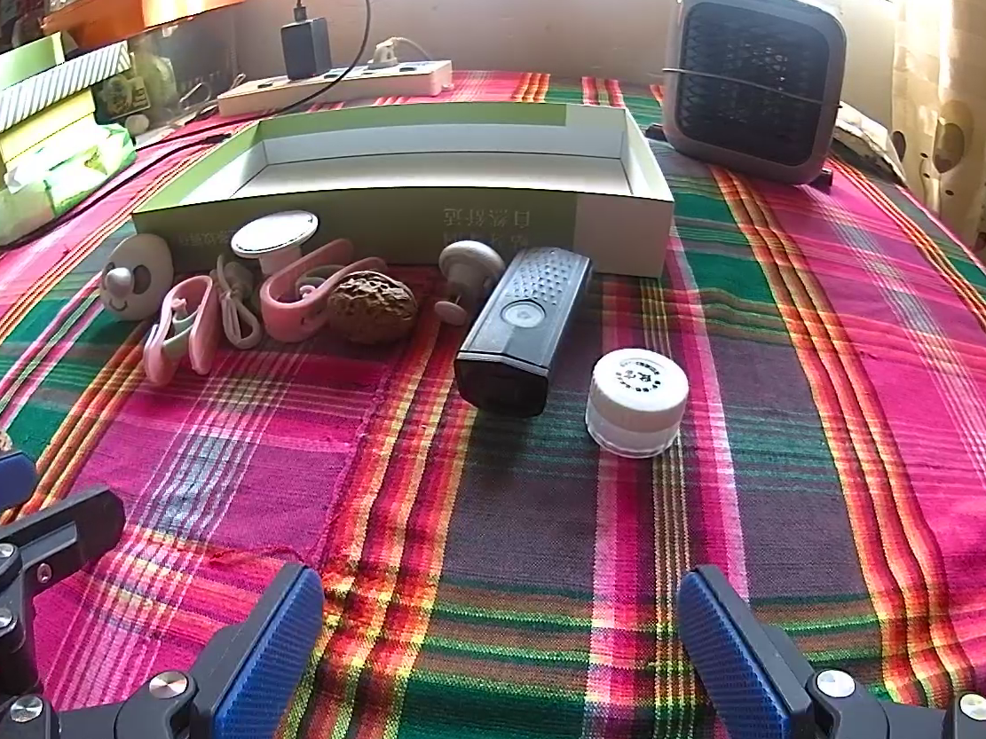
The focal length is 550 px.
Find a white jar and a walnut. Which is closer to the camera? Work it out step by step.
White jar: pixel (638, 404), depth ≈ 13.9 cm
Walnut: pixel (372, 306), depth ≈ 16.8 cm
Compare the depths: 13.9 < 16.8
Closer to the camera: white jar
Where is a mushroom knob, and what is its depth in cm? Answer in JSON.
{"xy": [469, 262], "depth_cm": 18.3}
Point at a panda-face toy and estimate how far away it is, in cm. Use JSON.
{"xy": [137, 275], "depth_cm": 19.5}
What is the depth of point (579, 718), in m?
0.103
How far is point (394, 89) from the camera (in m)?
0.447
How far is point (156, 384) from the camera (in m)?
0.168
